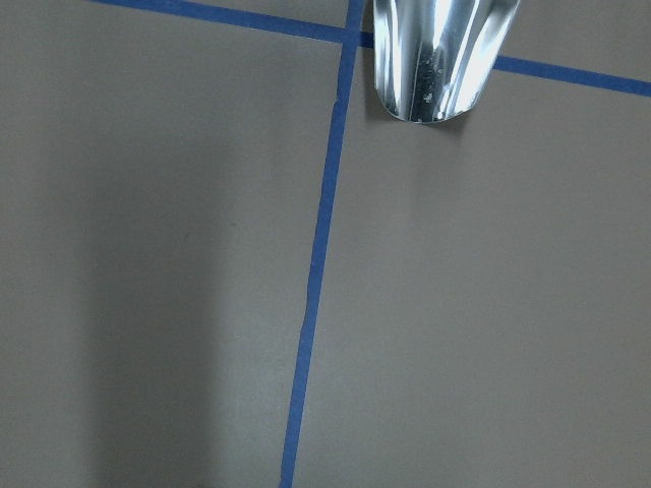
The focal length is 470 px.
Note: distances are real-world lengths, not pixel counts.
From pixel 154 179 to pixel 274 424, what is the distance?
195 millimetres

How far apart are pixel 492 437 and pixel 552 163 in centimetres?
21.0

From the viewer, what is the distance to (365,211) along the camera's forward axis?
333 mm

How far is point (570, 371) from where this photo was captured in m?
0.36

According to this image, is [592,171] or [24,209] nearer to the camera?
[24,209]

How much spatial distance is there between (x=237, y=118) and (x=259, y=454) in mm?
243

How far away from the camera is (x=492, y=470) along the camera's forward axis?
361 millimetres

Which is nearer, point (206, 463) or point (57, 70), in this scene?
point (57, 70)

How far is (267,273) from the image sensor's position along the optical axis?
332 millimetres

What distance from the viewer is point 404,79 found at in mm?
306

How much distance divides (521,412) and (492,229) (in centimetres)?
14.2

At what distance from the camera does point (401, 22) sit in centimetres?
29.7

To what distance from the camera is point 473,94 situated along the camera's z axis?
305mm

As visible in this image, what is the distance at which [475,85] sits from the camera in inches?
11.94

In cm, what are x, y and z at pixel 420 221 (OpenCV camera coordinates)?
(6.7, -1.5, 33.6)

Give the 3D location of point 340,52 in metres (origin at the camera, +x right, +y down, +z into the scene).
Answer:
(0.009, -0.130, 0.321)

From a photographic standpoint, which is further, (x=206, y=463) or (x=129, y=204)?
(x=206, y=463)

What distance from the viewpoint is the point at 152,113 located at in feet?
1.04

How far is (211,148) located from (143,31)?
8.7 centimetres

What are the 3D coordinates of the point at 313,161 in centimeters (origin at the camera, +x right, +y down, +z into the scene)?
(-0.9, -5.7, 32.6)

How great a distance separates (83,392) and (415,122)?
301 mm
